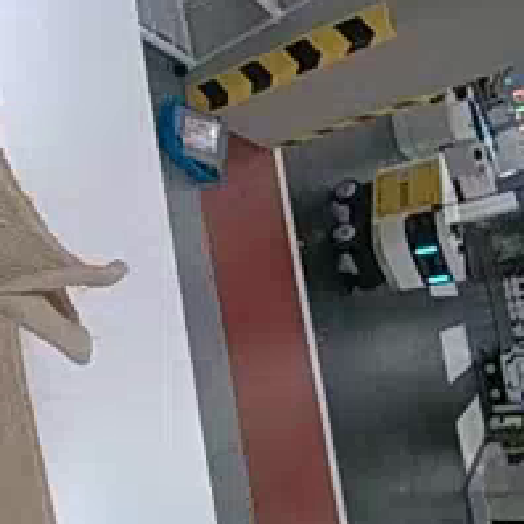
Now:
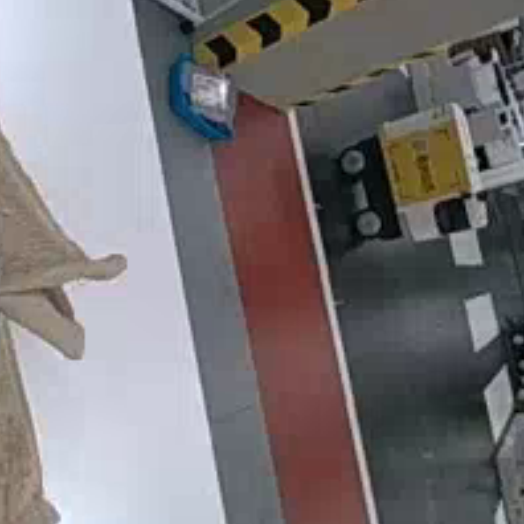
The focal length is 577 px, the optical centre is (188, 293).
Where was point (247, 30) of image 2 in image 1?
[239, 75]
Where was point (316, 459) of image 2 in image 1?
[295, 496]
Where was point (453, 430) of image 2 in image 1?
[427, 459]
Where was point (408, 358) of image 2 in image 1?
[385, 391]
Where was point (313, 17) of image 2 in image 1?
[303, 67]
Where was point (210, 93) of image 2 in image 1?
[201, 137]
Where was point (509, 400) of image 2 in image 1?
[480, 430]
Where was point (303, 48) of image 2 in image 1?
[293, 94]
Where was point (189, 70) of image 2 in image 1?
[181, 113]
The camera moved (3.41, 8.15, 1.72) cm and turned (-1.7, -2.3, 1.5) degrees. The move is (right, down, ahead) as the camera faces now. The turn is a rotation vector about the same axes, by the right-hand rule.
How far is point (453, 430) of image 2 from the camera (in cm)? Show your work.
Same point in image 1: (427, 459)
Lens distortion: small
With the camera's turn undone = (427, 459) rotated by (1.7, 2.3, -1.5) degrees = (457, 437)
Parallax in y = 437 - 430 = 7 px, too small to triangulate
Estimated depth ≈ 456.8 cm
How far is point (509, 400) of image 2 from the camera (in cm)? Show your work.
Same point in image 1: (480, 430)
Lens distortion: small
With the camera's turn undone = (480, 430) rotated by (1.7, 2.3, -1.5) degrees = (511, 407)
Parallax in y = 407 - 400 = 7 px, too small to triangulate
Estimated depth ≈ 704.7 cm
